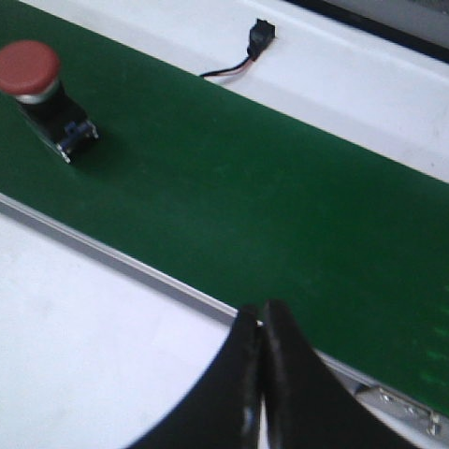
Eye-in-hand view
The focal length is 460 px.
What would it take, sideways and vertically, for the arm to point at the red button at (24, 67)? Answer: Left 13.8 centimetres, up 5.6 centimetres.
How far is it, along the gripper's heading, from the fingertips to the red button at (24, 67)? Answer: About 17.7 centimetres.
